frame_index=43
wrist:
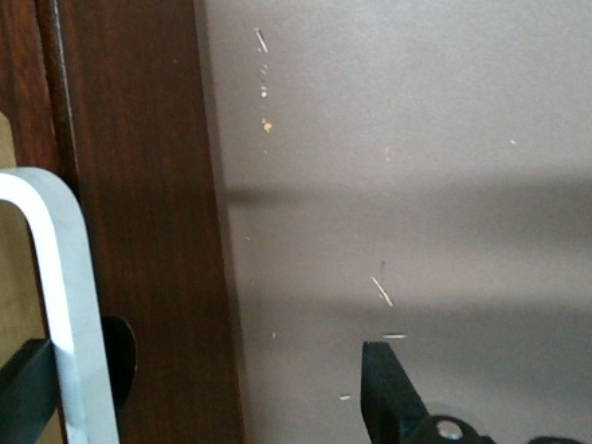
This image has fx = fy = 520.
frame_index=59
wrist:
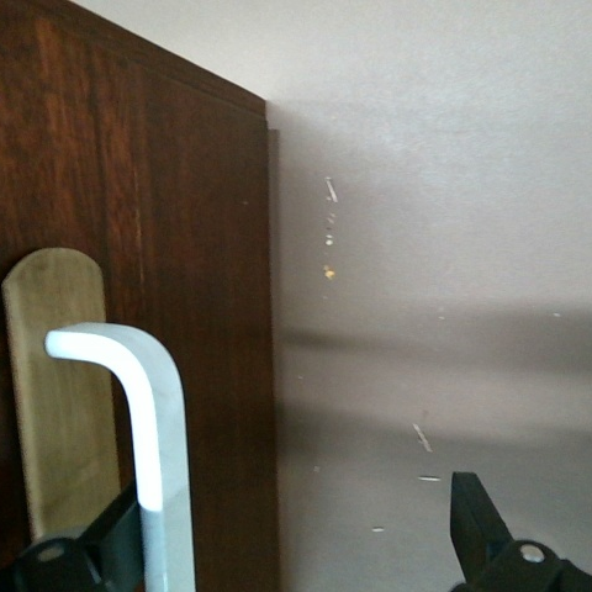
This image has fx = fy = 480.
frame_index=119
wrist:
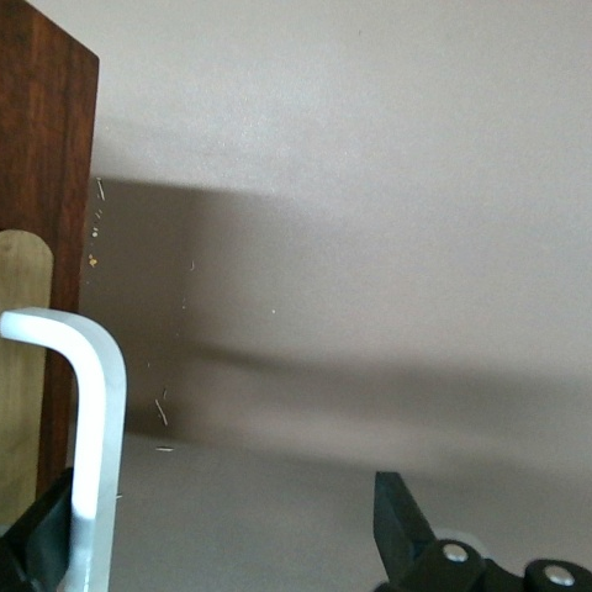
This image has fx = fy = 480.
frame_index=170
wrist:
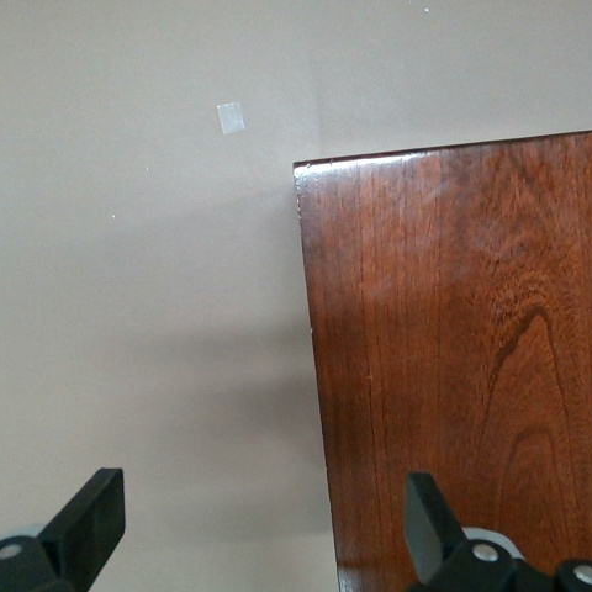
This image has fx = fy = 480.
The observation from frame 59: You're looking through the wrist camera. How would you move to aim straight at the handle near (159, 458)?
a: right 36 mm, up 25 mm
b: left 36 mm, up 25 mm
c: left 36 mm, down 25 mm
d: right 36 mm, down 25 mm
b: left 36 mm, up 25 mm
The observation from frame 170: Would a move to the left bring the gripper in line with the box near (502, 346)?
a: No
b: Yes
a: No
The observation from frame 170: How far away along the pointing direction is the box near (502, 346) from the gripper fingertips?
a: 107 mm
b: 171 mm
b: 171 mm
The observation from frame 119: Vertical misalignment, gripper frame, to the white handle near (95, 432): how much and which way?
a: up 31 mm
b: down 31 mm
a: up 31 mm
